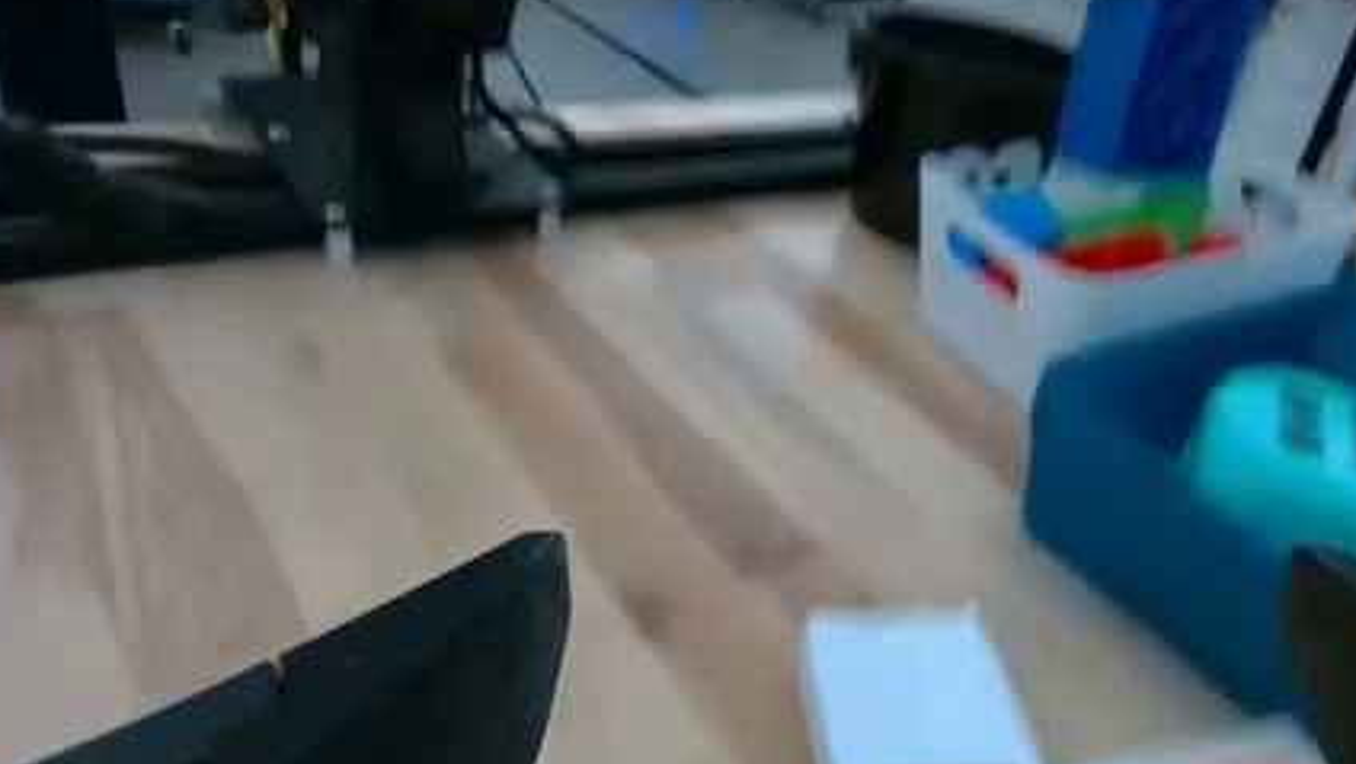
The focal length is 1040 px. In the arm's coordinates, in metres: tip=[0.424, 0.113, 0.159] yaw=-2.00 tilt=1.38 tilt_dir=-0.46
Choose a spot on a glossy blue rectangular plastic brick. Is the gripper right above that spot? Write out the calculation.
Glossy blue rectangular plastic brick: pixel (1175, 20)
Going straight down, the gripper lands: below the image
Gap right in the image ≈ 0.056 m
Gap up in the image ≈ 0.140 m
Image right, in the arm's axes = (cos(yaw), sin(yaw)) = (cos(-2.00), sin(-2.00)) = (-0.416, -0.909)
Image up, in the arm's axes = (-sin(yaw), cos(yaw)) = (0.909, -0.416)
Move = gap right × image right + gap up × image up = 0.056 × (-0.416, -0.909) + 0.140 × (0.909, -0.416) = (0.104, -0.109) m
Target = tip + move = (0.424, 0.113) + (0.104, -0.109) = (0.528, 0.004) m
Length of the move = √(0.104² + (-0.109)²) = 0.151 m
Lined up (within 0.02 m)? 0.151 ≥ 0.02, so no
